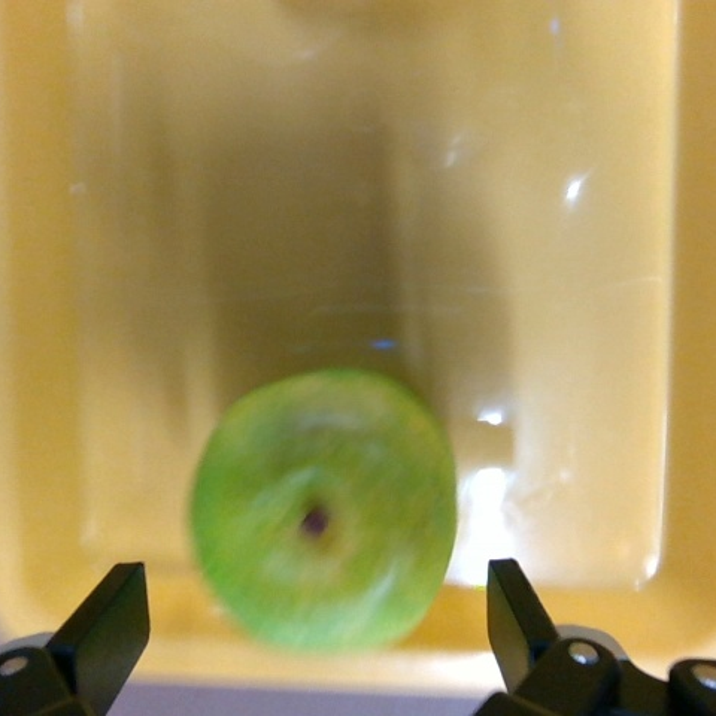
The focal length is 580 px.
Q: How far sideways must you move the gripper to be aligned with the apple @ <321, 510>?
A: Right by 2 millimeters
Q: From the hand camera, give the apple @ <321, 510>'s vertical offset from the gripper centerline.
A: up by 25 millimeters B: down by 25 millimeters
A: A
